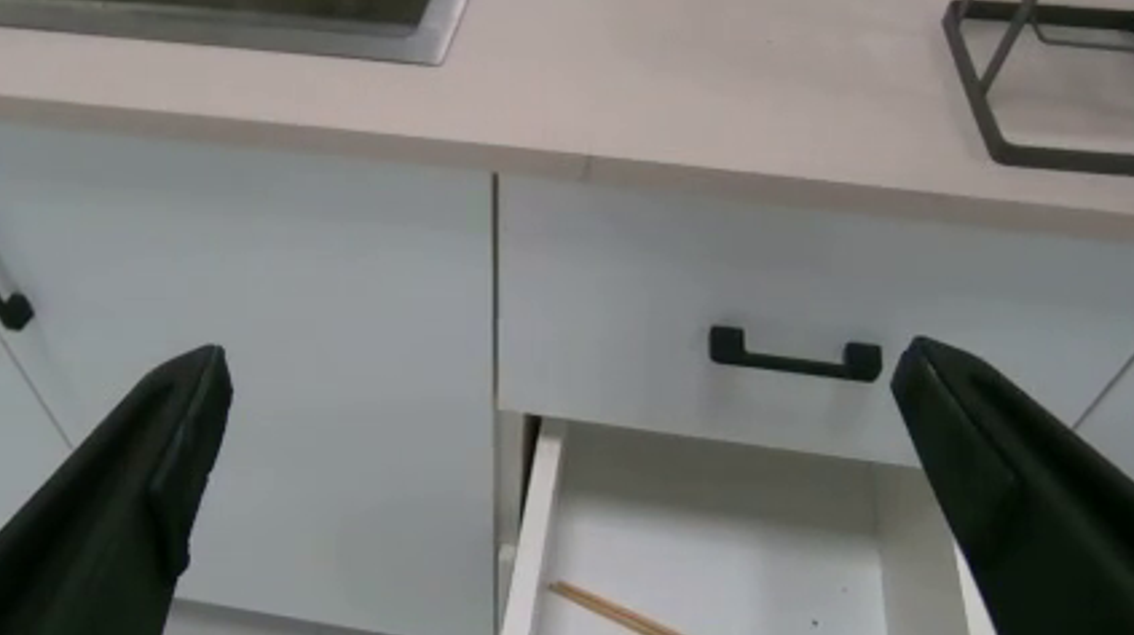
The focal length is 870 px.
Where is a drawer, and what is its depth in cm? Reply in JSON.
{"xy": [631, 269], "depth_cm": 50.8}
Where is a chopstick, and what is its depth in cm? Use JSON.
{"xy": [620, 614], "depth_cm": 71.5}
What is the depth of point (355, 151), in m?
0.457
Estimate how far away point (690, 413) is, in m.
0.601
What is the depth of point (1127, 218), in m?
0.414
